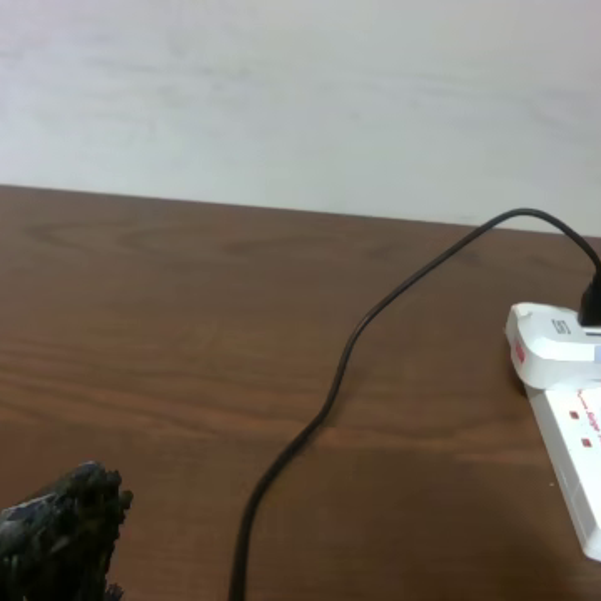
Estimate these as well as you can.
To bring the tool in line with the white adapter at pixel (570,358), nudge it right.
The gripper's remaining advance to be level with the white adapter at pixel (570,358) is 216 millimetres.
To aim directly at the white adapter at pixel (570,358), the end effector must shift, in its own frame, down.
